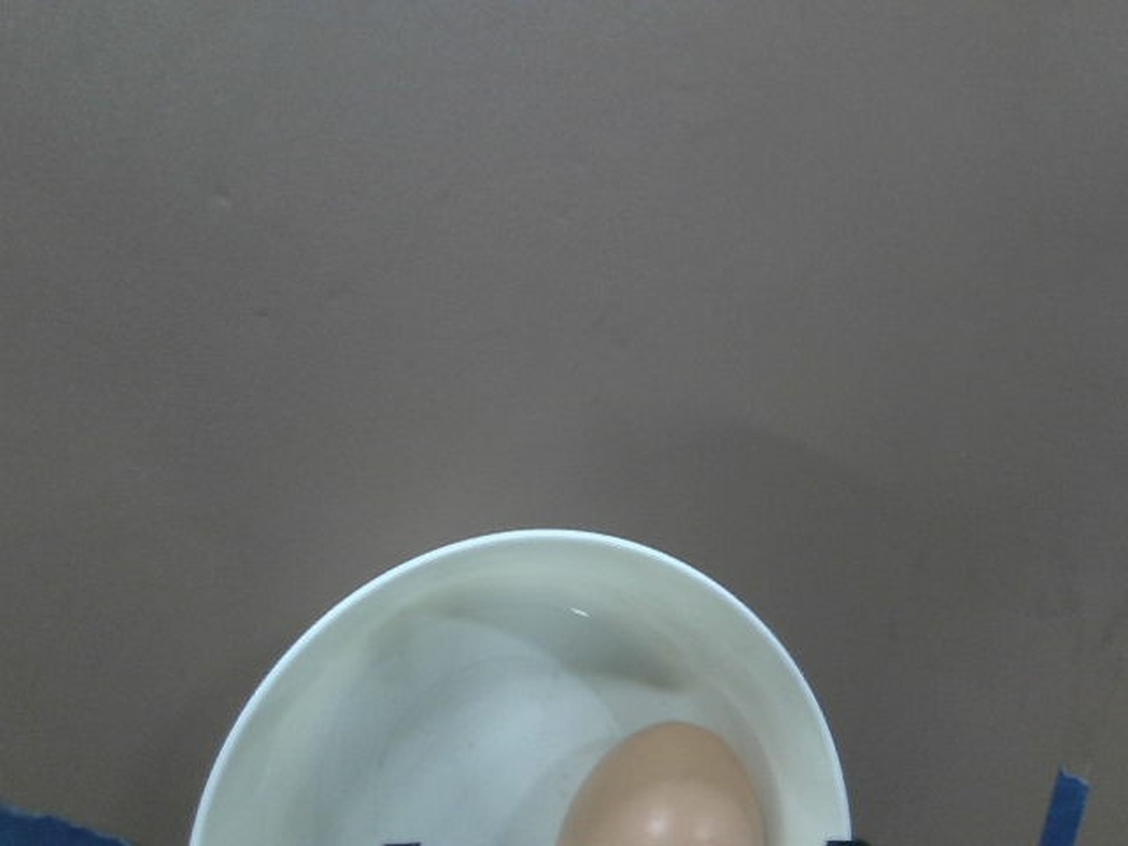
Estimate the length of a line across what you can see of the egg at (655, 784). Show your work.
True size ≈ 3.5 cm
Endpoints: (586, 784), (751, 784)
Size in the image = 751 - 586 = 165 px
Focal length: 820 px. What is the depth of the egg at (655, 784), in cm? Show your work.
Depth = focal length × true size / size in the image = 820 × 3.5 / 165 = 17.4 cm
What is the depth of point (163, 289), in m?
0.179
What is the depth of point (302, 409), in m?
0.183
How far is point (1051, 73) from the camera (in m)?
0.237
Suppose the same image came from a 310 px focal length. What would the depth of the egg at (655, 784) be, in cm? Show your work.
Depth = focal length × true size / size in the image = 310 × 3.5 / 165 = 6.6 cm
